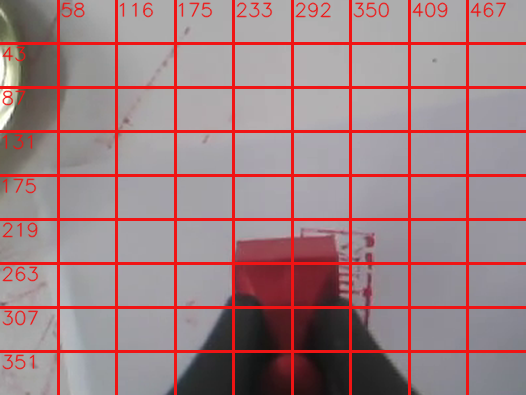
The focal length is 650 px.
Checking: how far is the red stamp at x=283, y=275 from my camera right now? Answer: It's roughly 0.114 meters from the lens.
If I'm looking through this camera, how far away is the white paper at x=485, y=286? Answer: Maybe 0.176 meters.
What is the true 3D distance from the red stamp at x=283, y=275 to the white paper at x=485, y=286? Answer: About 0.085 meters.
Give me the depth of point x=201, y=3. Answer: Estimated at 0.181 meters.
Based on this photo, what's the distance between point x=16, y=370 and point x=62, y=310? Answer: Approximately 0.022 meters.
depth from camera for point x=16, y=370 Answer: About 0.190 meters.
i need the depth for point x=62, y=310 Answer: Close to 0.188 meters.
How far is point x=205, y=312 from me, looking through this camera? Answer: I'd estimate 0.184 meters.
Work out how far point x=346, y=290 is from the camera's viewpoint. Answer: Its depth is about 0.180 meters.
